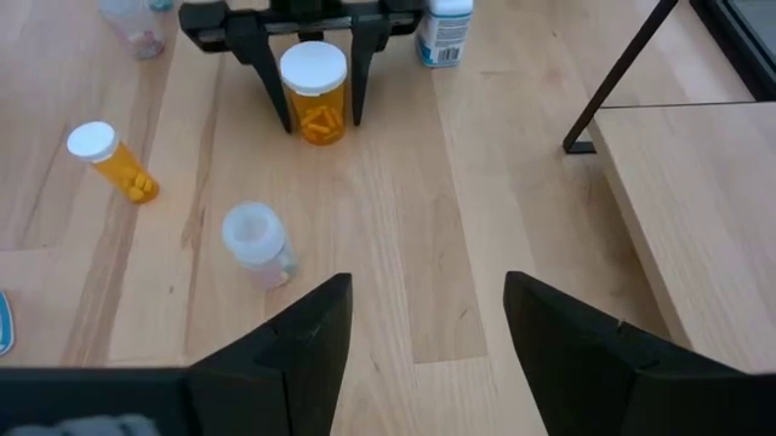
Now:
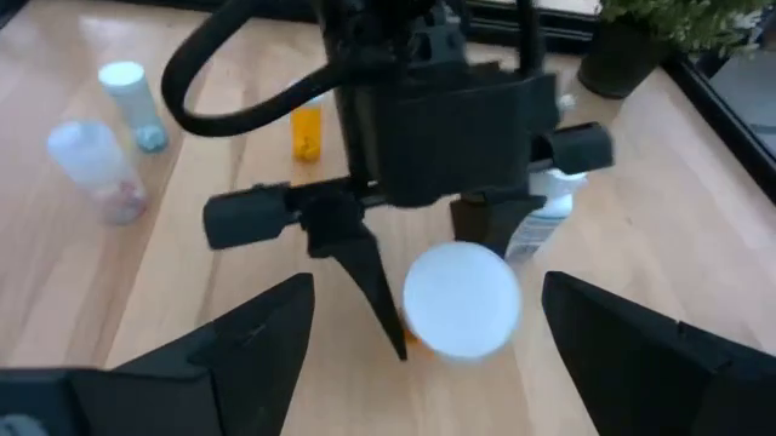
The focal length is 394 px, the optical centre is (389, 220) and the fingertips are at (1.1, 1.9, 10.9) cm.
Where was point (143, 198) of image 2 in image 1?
[161, 40]
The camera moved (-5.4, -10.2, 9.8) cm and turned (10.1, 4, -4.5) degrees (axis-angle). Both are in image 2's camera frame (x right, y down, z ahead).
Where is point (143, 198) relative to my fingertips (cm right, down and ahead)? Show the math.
Match in image 1: (161, 40)
Lens distortion: small
Corrected for the turn = (161, 40) rotated by (-10.1, -4, 4.5) degrees = (152, 95)
Shift in y = 95 - 198 = -103 px
Pixels from centre = 95 - 220 = -125 px
Depth = (focal length × move down - pixels from centre × move ahead) / shift = (394 × (-10.2) - (-125) × 9.8) / (-103) = (-4018.8 - (-1225)) / (-103) = -2793.8 / (-103) = 27.1 cm
Right of the camera ≈ -17.1 cm
Down from the camera ≈ -1.5 cm
Offset = (right, down, depth) - fingertips = (-17.1, -1.5, 27.1) - (1.1, 1.9, 10.9) = (-18.2, -3.4, 16.2) cm
Is that point where the fingertips would close? no
